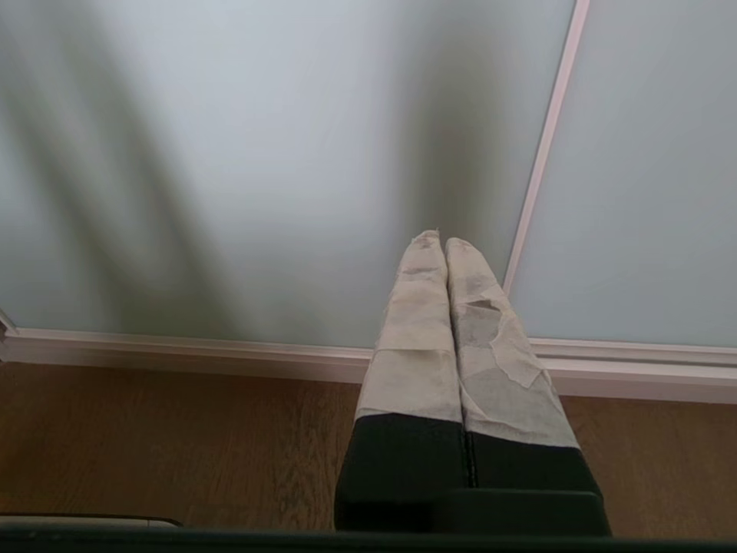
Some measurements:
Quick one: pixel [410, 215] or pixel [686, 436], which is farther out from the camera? Of pixel [686, 436] and pixel [410, 215], the one with the larger depth is pixel [686, 436].
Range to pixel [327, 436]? The distance from the camera to pixel [327, 436] is 0.822 m.
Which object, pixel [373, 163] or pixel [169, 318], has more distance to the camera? Looking at pixel [373, 163] and pixel [169, 318], the one further back is pixel [169, 318].
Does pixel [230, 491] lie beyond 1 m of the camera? no
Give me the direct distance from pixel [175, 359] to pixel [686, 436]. As the crow flies, pixel [175, 359] to pixel [686, 436] is 0.892 m.
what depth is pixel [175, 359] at Looking through the camera, pixel [175, 359] is about 0.890 m away.
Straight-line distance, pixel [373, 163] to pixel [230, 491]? The estimated distance from pixel [230, 491] to pixel [373, 163] is 0.536 m.
